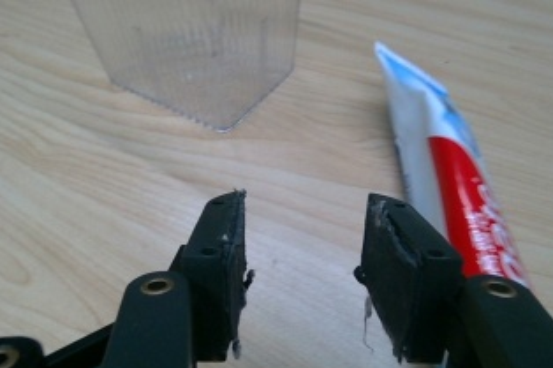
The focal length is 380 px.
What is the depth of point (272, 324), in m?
0.155
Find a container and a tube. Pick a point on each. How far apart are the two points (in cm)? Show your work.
Container: at (192, 53), depth: about 18.3 cm
Tube: at (446, 166), depth: about 15.3 cm
Difference in the image plane: about 12.2 cm
Depth difference = 18.3 - 15.3 = 3.0 cm
Total distance = sqrt(difference in the image plane^2 + depth difference^2) = sqrt(12.2^2 + 3.0^2) = 12.6 cm
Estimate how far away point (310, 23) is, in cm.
29.0
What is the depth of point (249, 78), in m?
0.210
